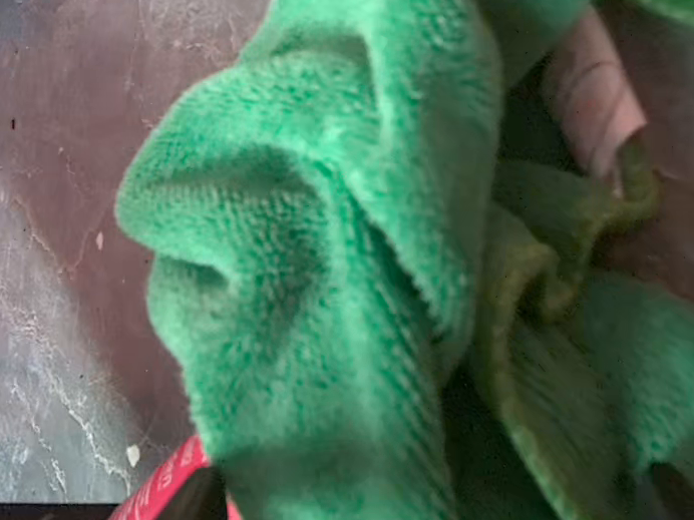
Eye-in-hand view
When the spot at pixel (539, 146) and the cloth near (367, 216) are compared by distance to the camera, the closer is the cloth near (367, 216).
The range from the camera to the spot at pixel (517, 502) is 9.8 cm.
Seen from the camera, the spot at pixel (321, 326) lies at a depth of 9.3 cm.
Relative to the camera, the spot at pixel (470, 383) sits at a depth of 9.8 cm.
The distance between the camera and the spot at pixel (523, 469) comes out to 9.8 cm.
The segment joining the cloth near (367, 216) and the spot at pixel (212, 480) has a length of 4.1 cm.
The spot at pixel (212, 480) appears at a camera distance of 10.2 cm.
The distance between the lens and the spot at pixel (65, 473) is 29.8 cm.
